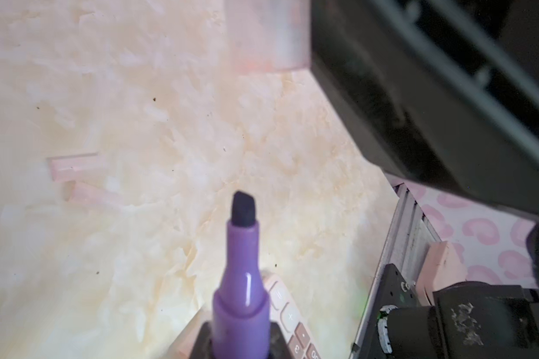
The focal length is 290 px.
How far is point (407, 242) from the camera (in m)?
0.511
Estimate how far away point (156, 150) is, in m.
0.269
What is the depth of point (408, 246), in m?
0.510
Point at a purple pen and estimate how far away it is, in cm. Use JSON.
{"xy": [241, 298], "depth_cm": 6.7}
